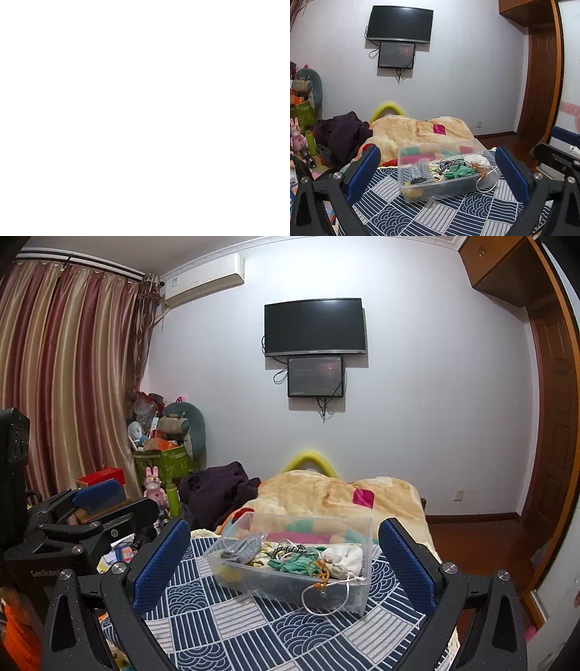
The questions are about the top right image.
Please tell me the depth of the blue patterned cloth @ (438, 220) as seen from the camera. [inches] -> 9.4 inches
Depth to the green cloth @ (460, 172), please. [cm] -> 30.0 centimeters
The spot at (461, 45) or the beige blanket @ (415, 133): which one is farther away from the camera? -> the spot at (461, 45)
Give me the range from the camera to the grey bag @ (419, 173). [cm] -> 29.0 centimeters
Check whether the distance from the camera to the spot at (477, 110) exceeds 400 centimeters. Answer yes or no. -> no
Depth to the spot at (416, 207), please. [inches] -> 10.7 inches
